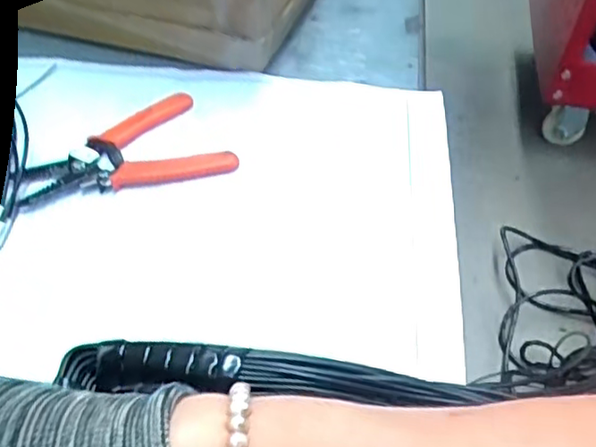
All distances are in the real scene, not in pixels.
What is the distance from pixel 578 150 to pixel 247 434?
1.197 meters

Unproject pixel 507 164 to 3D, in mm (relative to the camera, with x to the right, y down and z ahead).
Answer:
(395, -111, 1165)

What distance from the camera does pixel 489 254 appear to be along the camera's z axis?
978mm

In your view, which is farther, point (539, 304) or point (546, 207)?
point (546, 207)

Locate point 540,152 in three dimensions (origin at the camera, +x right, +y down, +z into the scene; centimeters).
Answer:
(47.4, -13.9, 120.7)

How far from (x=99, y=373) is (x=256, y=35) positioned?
314 mm

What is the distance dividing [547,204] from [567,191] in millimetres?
44

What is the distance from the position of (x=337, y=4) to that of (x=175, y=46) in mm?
191

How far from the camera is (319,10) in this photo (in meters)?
0.631

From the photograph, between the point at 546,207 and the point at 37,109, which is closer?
the point at 37,109

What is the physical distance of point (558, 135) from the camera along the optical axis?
1230 millimetres

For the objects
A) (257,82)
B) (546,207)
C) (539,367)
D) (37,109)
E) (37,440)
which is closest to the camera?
(37,440)

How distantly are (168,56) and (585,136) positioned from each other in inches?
37.36

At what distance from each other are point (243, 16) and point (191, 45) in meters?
0.067

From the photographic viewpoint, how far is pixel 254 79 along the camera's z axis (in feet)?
1.763

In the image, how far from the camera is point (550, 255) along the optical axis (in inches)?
39.28

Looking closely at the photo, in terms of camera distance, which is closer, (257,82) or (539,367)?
(257,82)

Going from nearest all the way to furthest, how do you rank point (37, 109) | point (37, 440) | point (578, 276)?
point (37, 440)
point (37, 109)
point (578, 276)

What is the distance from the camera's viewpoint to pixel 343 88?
540 mm

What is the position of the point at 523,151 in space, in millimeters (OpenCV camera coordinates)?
(437, -140, 1196)

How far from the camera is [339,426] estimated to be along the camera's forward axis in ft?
0.672

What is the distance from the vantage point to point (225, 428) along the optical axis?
0.196 m

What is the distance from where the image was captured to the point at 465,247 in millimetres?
976
